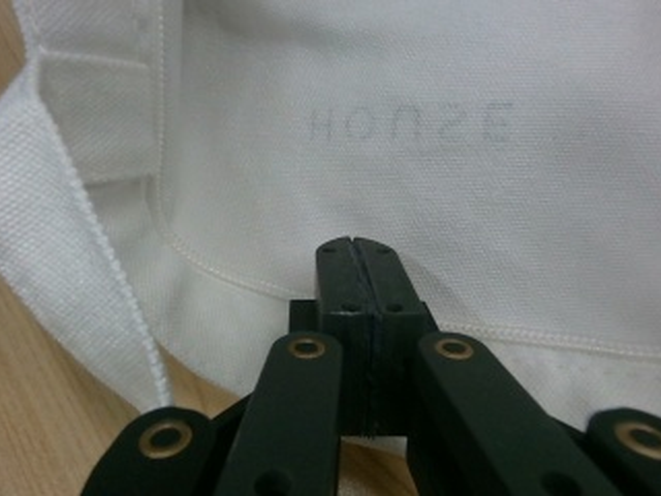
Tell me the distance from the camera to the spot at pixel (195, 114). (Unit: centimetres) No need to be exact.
13 centimetres
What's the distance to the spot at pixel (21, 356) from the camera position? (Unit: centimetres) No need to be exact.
11 centimetres
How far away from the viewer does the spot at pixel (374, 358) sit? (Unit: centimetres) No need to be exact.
8 centimetres
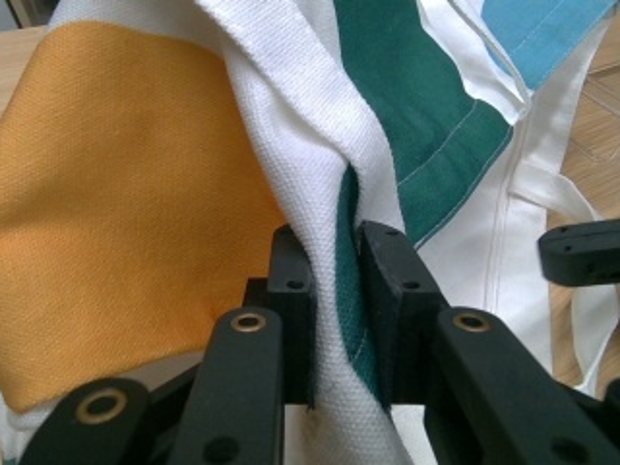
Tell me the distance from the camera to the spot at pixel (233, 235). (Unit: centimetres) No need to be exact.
13 centimetres
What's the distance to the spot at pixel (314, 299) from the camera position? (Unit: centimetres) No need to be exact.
8 centimetres
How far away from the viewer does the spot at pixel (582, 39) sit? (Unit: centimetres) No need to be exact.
25 centimetres
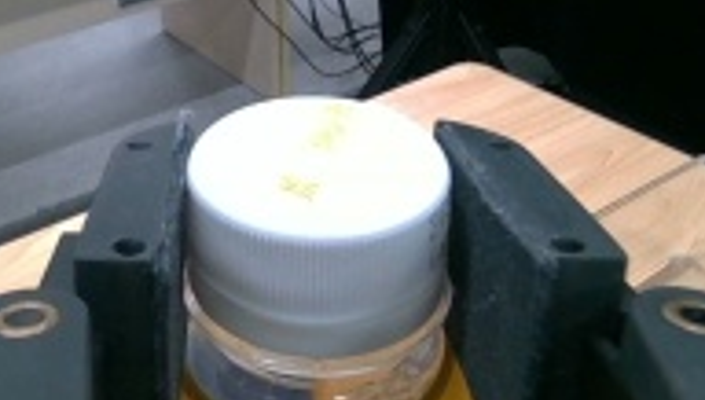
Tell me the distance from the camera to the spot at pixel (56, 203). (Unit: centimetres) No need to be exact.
155 centimetres
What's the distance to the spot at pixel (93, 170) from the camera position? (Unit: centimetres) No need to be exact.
165 centimetres
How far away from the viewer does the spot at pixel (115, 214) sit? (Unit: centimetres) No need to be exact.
8 centimetres
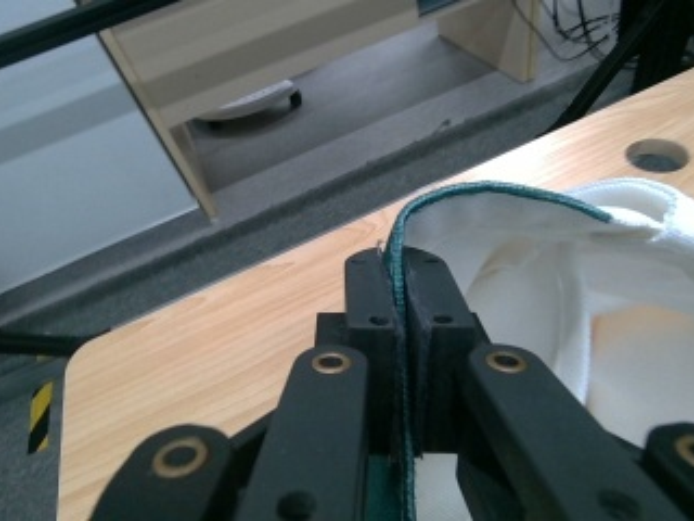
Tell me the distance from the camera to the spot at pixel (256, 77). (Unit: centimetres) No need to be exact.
129 centimetres
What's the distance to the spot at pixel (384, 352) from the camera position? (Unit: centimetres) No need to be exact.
8 centimetres
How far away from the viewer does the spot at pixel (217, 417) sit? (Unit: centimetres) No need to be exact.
34 centimetres
